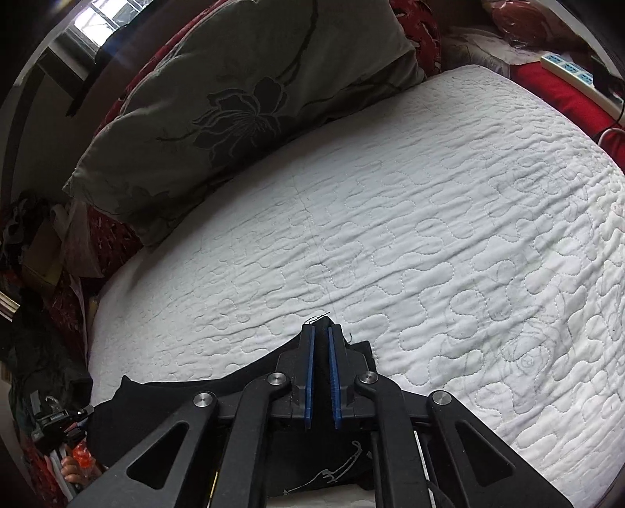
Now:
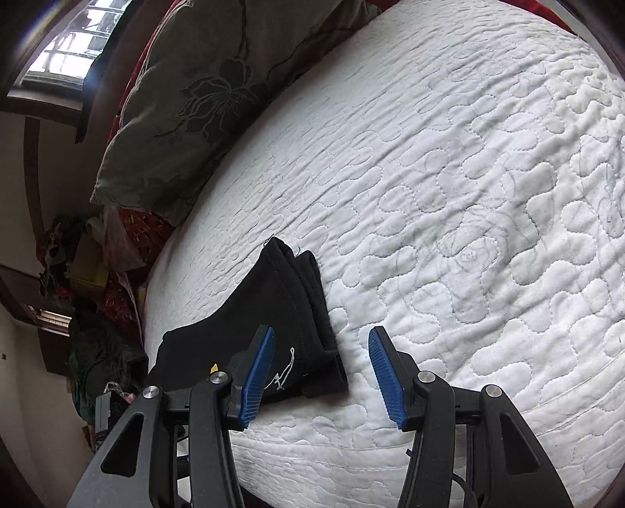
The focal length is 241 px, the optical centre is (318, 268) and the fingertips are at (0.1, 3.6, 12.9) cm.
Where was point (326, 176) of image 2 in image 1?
[386, 257]
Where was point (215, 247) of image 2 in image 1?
[212, 297]
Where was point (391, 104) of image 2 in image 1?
[460, 196]
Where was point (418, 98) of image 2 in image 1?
[487, 199]
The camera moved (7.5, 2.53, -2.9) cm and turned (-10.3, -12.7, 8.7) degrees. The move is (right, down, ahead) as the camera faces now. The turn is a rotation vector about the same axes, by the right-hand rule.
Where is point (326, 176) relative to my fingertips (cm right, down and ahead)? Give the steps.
Match in image 1: (386, 257)
Lens distortion: small
Without the rotation = (386, 257) rotated by (10.3, 12.7, -8.7) degrees = (445, 193)
Parallax in x = 445 − 326 = 119 px
Pixels from centre = 445 − 318 = 127 px
Depth = (focal length × move right − pixels from centre × move ahead) / parallax = (241 × 7.5 − 127 × (-2.9)) / 119 = (1807.5 − (-368.3)) / 119 = 2175.8 / 119 = 18.3 cm
Right of the camera ≈ 0.6 cm
Down from the camera ≈ -7.4 cm
From the fingertips = (right, down, depth) − fingertips = (0.6, -7.4, 18.3) − (0.1, 3.6, 12.9) = (0.5, -11.0, 5.4) cm
If I closed now, would that point be between the fingertips? no
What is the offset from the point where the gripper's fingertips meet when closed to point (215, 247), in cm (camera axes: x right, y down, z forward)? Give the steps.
Match in image 1: (212, 297)
Lens distortion: small
Without the rotation = (212, 297) rotated by (10.3, 12.7, -8.7) degrees = (274, 264)
Parallax in x = 274 − 215 = 59 px
Pixels from centre = 274 − 318 = -44 px
Depth = (focal length × move right − pixels from centre × move ahead) / parallax = (241 × 7.5 − (-44) × (-2.9)) / 59 = (1807.5 − 127.6) / 59 = 1679.9 / 59 = 28.5 cm
Right of the camera ≈ -13.1 cm
Down from the camera ≈ -2.7 cm
From the fingertips = (right, down, depth) − fingertips = (-13.1, -2.7, 28.5) − (0.1, 3.6, 12.9) = (-13.2, -6.3, 15.6) cm
If I closed now, would that point be between the fingertips? no
